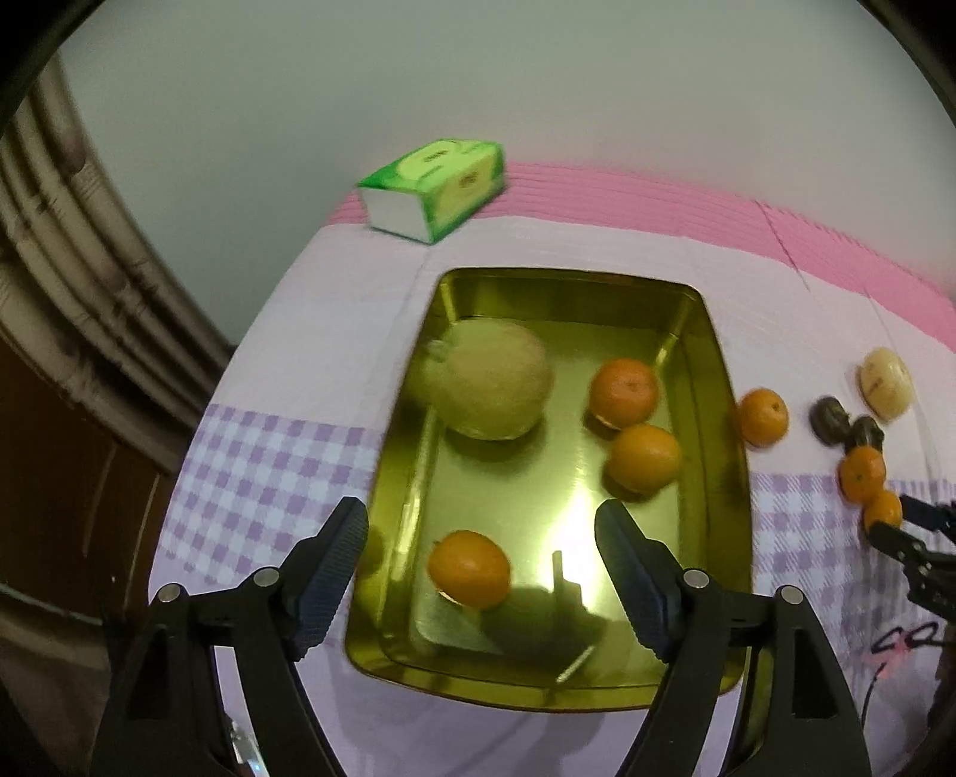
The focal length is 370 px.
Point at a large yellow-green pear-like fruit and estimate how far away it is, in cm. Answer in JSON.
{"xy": [486, 376], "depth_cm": 17.2}
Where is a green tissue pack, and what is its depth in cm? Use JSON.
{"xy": [429, 190], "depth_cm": 29.1}
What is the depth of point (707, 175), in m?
0.36
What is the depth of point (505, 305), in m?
0.26
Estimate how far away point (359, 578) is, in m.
0.14
